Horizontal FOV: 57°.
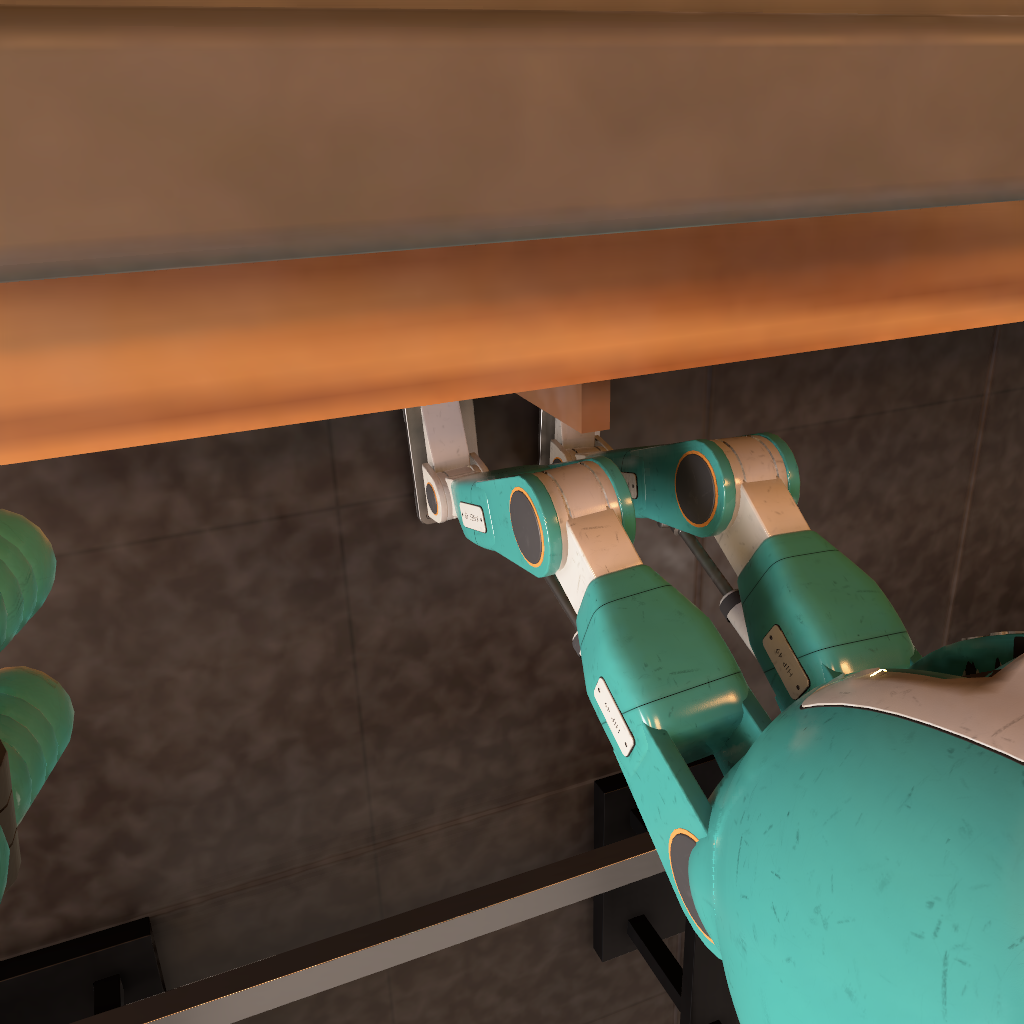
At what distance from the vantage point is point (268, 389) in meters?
0.38

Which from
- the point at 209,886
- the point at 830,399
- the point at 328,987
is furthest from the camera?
the point at 830,399

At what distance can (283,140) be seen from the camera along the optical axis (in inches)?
9.20

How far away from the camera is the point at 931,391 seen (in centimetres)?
167.2

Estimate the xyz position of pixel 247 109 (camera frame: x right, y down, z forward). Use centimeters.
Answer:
(-6.4, -9.7, 22.8)

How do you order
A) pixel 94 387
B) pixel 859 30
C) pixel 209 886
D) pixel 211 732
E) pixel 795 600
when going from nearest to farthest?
pixel 859 30 < pixel 94 387 < pixel 795 600 < pixel 211 732 < pixel 209 886

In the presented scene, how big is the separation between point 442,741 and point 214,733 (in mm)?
359

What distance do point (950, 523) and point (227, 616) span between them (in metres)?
1.34

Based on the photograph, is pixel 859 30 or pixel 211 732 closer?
pixel 859 30

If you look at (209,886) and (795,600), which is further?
(209,886)

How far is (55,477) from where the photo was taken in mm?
1156

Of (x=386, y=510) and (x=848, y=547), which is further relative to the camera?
(x=848, y=547)

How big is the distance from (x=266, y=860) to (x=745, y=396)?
1.05 meters

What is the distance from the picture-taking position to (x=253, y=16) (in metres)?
0.23

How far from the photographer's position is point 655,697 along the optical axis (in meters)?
0.78

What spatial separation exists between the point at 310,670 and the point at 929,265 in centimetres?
109.3

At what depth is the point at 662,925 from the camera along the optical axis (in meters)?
1.83

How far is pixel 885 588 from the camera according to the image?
1.80 metres

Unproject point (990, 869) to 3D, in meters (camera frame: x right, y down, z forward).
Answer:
(0.228, 0.171, 0.451)

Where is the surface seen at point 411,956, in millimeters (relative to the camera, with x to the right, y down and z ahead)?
(-139, 614, 1306)

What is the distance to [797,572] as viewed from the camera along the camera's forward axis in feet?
2.94

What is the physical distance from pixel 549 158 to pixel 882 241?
27.5 cm

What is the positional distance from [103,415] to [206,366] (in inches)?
1.66
